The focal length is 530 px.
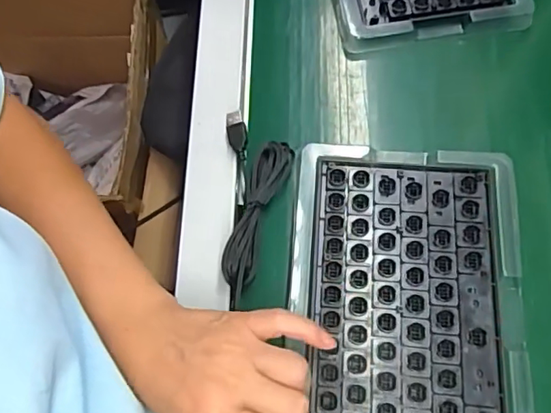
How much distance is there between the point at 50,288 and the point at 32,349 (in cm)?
3.6

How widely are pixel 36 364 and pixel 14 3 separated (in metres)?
0.880

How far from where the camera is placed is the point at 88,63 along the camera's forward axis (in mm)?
1057

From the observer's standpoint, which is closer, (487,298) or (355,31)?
(487,298)

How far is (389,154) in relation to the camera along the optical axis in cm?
41.3

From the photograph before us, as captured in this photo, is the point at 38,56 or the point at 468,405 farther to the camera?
the point at 38,56

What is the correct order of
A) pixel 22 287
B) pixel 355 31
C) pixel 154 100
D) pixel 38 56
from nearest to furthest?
pixel 22 287
pixel 355 31
pixel 154 100
pixel 38 56

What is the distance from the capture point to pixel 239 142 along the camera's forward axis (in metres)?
0.416

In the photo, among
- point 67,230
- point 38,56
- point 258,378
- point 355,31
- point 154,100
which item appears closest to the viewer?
point 258,378

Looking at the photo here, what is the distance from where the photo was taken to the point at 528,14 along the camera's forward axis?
1.500 ft

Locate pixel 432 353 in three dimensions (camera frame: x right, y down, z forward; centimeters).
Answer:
(10.3, 9.6, 35.4)

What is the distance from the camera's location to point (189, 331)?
1.043 feet

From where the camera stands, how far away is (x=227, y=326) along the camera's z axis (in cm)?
31.9

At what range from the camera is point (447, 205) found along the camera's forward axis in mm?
393

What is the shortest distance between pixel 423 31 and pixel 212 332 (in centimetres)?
31.5

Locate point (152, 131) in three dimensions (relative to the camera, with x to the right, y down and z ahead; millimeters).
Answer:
(-160, -97, 679)

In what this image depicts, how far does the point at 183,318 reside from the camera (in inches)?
12.96

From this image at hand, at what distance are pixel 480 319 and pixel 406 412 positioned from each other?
8.0cm

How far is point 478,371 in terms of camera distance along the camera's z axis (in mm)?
350

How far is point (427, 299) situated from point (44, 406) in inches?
9.75

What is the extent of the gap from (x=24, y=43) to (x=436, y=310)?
96.6 centimetres

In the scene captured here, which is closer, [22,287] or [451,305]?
[22,287]

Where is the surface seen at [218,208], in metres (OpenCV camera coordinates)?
(-0.047, 0.001, 0.431)
